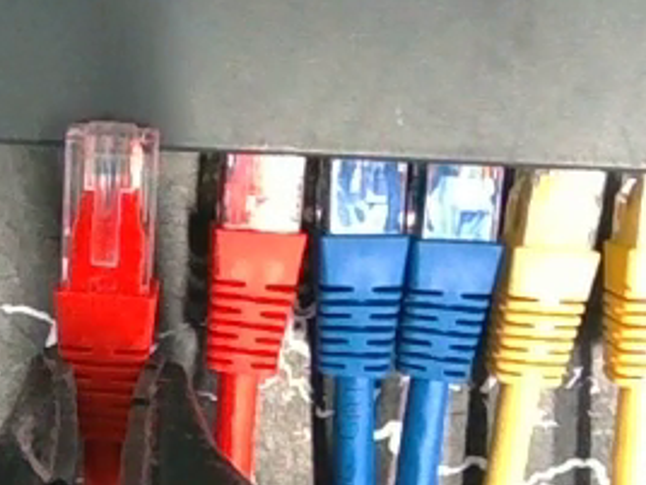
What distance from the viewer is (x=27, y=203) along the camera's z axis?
0.159m

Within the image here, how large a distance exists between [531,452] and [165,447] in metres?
0.094

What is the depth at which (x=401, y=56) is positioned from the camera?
142mm

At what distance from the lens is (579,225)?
160mm

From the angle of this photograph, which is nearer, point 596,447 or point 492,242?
point 492,242

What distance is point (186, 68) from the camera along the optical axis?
136 mm

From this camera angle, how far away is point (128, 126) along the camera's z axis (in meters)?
0.135

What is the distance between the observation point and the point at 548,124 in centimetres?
14.7

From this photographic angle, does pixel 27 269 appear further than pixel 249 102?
Yes

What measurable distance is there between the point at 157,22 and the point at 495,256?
0.060 meters

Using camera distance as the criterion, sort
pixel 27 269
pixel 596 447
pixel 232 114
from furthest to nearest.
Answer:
pixel 596 447 > pixel 27 269 > pixel 232 114

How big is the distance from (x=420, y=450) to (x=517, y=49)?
6.1cm

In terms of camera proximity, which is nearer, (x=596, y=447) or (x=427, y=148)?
(x=427, y=148)

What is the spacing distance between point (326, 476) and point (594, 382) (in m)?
0.048

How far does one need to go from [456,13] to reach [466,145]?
1.8 cm

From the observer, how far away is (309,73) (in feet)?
0.458

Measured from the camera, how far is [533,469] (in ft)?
0.600

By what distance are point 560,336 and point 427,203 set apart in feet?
0.100

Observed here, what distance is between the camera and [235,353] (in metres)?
0.151

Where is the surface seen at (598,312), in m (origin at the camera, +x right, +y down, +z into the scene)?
(0.044, 0.012, 0.180)

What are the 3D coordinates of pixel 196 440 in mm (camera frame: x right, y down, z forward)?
(-13, 20, 107)

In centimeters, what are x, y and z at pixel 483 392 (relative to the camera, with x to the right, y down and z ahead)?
(2.6, 2.5, 17.8)

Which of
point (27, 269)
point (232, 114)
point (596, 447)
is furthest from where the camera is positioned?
point (596, 447)
